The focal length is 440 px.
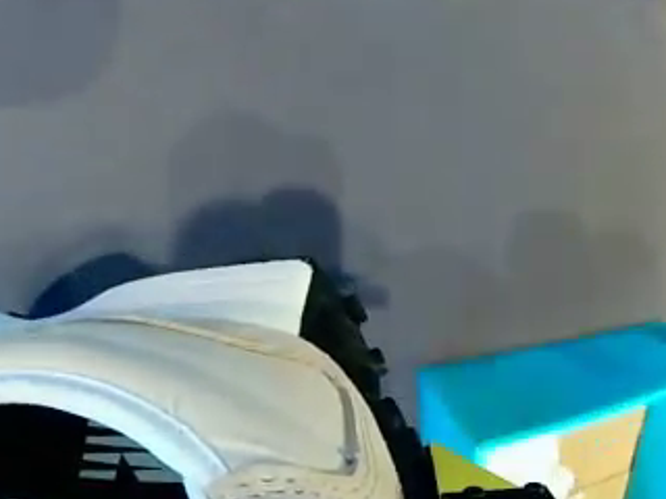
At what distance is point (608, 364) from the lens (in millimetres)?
318

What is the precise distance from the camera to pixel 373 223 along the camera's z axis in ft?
1.168

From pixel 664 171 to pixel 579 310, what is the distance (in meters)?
0.189

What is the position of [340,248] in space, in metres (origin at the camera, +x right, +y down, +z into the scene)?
(0.006, -0.001, 0.357)

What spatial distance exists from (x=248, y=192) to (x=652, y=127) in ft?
1.346

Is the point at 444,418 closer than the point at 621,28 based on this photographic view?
Yes

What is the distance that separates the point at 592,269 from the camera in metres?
0.380

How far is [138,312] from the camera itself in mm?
106

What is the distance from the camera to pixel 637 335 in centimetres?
36.8

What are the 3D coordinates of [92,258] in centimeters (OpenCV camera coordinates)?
(-20.9, 0.4, 34.0)

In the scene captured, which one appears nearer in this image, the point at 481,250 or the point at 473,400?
the point at 473,400

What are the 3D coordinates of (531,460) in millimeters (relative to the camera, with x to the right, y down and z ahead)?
(174, 188, 329)

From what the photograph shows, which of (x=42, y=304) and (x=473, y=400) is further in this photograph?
(x=42, y=304)

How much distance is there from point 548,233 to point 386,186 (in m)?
0.159

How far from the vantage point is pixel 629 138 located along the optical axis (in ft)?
1.190

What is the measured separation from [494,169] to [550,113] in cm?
8.1

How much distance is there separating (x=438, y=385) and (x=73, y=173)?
358mm

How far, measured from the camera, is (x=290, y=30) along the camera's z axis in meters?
0.327

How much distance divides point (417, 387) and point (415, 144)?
0.215 m

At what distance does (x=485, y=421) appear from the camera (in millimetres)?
273

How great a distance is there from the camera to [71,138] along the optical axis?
1.060ft
